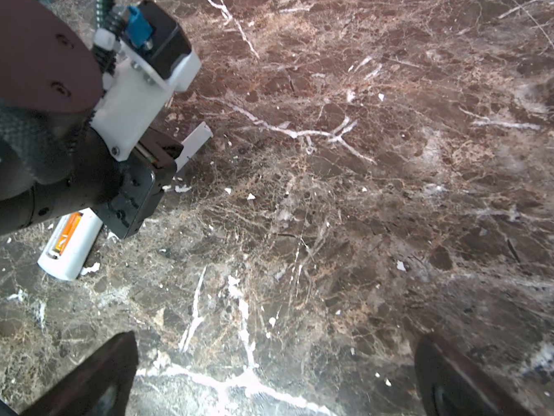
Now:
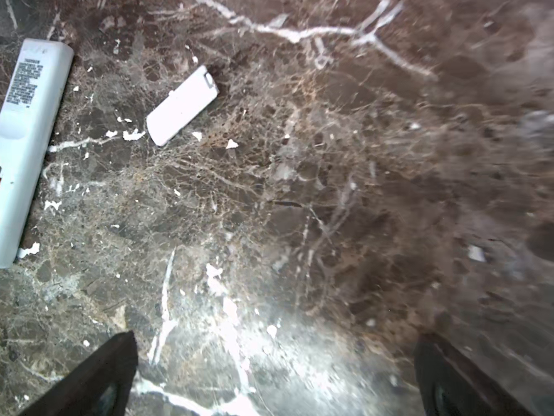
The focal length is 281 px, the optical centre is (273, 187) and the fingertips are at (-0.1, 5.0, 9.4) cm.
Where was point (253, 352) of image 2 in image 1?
[258, 337]
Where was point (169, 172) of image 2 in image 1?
[206, 213]
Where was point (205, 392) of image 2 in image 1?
[221, 369]
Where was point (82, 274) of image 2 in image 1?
[132, 286]
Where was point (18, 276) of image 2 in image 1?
[77, 289]
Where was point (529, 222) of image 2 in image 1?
[429, 246]
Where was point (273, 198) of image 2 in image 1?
[277, 231]
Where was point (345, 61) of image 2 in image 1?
[323, 150]
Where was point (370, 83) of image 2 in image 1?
[338, 163]
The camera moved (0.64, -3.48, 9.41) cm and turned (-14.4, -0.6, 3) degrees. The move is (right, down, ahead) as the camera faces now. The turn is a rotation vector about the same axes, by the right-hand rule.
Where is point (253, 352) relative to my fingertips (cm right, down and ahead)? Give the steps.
Match in image 1: (258, 337)
Lens distortion: small
Without the rotation = (258, 337) rotated by (14.4, 0.6, -3) degrees = (268, 256)
Disparity in y = 256 - 352 = -96 px
Pixels from centre = 256 - 187 = 69 px
Depth = (focal length * move down - pixels from centre * move ahead) / disparity = (281 * (-3.48) - 69 * 9.41) / (-96) = (-977.88 - 649.29) / (-96) = -1627.17 / (-96) = 16.9 cm
Right of the camera ~ -1.3 cm
Down from the camera ~ 9.2 cm
From the fingertips = (right, down, depth) - fingertips = (-1.3, 9.2, 16.9) - (-0.1, 5.0, 9.4) = (-1.2, 4.2, 7.5) cm
Between the fingers? no
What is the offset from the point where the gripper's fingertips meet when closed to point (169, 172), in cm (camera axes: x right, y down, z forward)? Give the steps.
Match in image 1: (206, 213)
Lens distortion: small
Without the rotation = (206, 213) rotated by (14.4, 0.6, -3) degrees = (208, 145)
Disparity in x = 208 - 169 = 39 px
Pixels from centre = 208 - 273 = -65 px
Depth = (focal length * move right - pixels from centre * move ahead) / disparity = (281 * 0.64 - (-65) * 9.41) / 39 = (179.84 - (-611.65)) / 39 = 791.49 / 39 = 20.3 cm
Right of the camera = (x - centre x) * depth / focal length = (169 - 273) * 20.3 / 281 = -7.5 cm
Down from the camera = (y - centre y) * depth / focal length = (172 - 187) * 20.3 / 281 = -1.1 cm
From the fingertips = (right, down, depth) - fingertips = (-7.5, -1.1, 20.3) - (-0.1, 5.0, 9.4) = (-7.4, -6.1, 10.9) cm
Between the fingers? no
